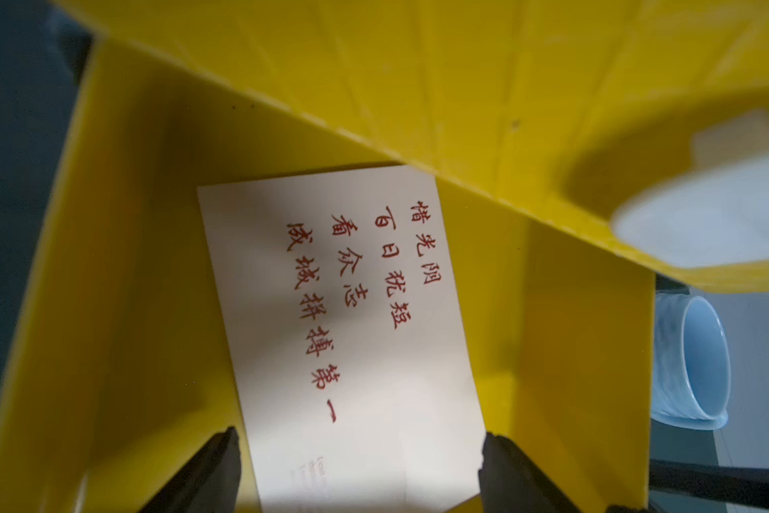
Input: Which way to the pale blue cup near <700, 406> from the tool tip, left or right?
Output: Right.
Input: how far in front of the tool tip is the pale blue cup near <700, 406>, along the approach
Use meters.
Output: Approx. 0.130 m.
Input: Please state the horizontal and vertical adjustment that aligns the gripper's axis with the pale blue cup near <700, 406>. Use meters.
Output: 0.270 m to the right; 0.127 m down.
